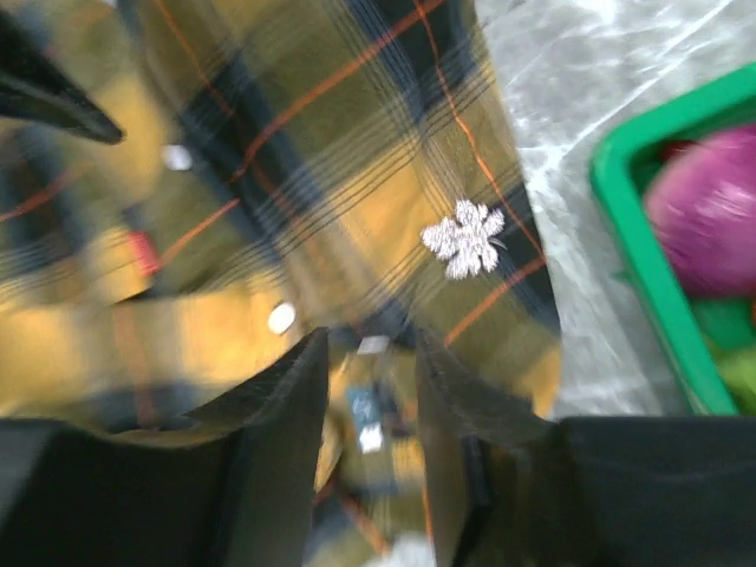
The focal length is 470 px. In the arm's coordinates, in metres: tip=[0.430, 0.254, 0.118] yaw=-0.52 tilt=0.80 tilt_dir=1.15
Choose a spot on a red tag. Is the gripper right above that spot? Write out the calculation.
Red tag: pixel (145, 253)
Where the gripper would land: (395, 306)
Gap right in the picture: about -0.134 m
Gap up in the picture: about 0.025 m
Picture right, in the arm's axes = (cos(yaw), sin(yaw)) = (cos(-0.52), sin(-0.52)) = (0.868, -0.497)
Picture up, in the arm's axes = (-sin(yaw), cos(yaw)) = (0.497, 0.868)
Move = gap right * picture right + gap up * picture up = -0.134 * (0.868, -0.497) + 0.025 * (0.497, 0.868) = (-0.104, 0.088) m
Target = tip + move = (0.430, 0.254) + (-0.104, 0.088) = (0.326, 0.342) m
Distance to move = sqrt((-0.104)^2 + 0.088^2) = 0.136 m
Lined up (within 0.02 m)? 0.136 >= 0.02, so no
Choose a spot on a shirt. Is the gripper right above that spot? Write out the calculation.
Shirt: pixel (305, 132)
Where the gripper would land: (395, 306)
Gap right in the picture: about -0.037 m
Gap up in the picture: about 0.079 m
Picture right, in the arm's axes = (cos(yaw), sin(yaw)) = (cos(-0.52), sin(-0.52)) = (0.868, -0.497)
Picture up, in the arm's axes = (-sin(yaw), cos(yaw)) = (0.497, 0.868)
Move = gap right * picture right + gap up * picture up = -0.037 * (0.868, -0.497) + 0.079 * (0.497, 0.868) = (0.007, 0.087) m
Target = tip + move = (0.430, 0.254) + (0.007, 0.087) = (0.437, 0.341) m
Distance to move = sqrt(0.007^2 + 0.087^2) = 0.087 m
Lined up (within 0.02 m)? 0.087 >= 0.02, so no
